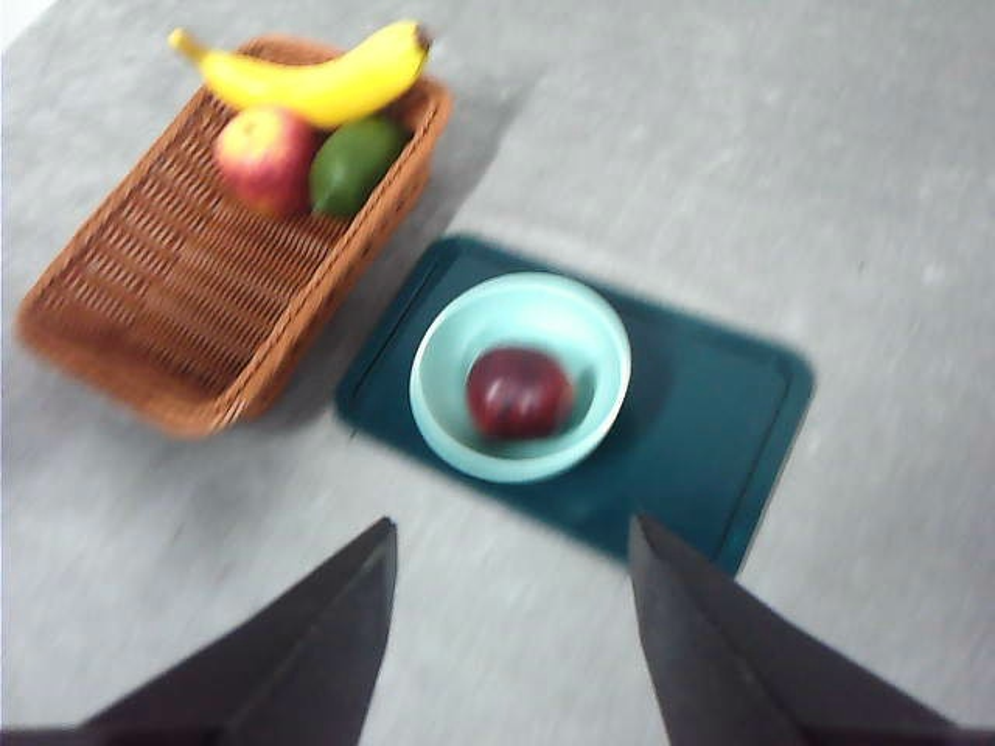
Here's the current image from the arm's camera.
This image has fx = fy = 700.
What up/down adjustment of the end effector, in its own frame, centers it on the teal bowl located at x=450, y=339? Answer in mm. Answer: The up/down move of the end effector in its own frame that lines it up with the teal bowl located at x=450, y=339 is 60 mm down.
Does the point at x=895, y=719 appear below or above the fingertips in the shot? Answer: The point at x=895, y=719 appears below the fingertips in the shot.
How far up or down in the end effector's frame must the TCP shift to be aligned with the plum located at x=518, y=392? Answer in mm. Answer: For the arm to point straight at the plum located at x=518, y=392, its up/down shift in the gripper's own frame is 75 mm down.
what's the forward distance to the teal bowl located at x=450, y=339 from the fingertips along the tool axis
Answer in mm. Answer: 287 mm more.
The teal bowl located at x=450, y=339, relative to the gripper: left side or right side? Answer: left
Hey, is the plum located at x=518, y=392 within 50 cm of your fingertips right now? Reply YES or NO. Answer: YES
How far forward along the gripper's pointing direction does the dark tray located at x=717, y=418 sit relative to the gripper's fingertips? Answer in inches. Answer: 11 in more.
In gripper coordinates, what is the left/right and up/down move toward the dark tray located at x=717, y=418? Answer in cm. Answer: It's 12 cm to the right and 10 cm down.
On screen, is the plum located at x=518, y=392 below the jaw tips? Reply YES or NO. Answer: NO.
